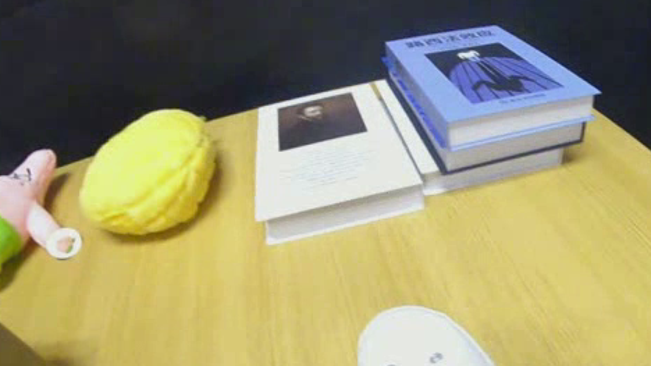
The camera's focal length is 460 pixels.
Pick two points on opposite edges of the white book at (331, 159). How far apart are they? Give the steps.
Actual span ≈ 16.1 cm
Edge pixels: (257, 177), (403, 143)
Span in the image = √((403 − 257)² + (177 − 143)²) = 150 px
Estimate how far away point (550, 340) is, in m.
0.301
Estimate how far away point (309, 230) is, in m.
0.431
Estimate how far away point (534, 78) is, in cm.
44.2
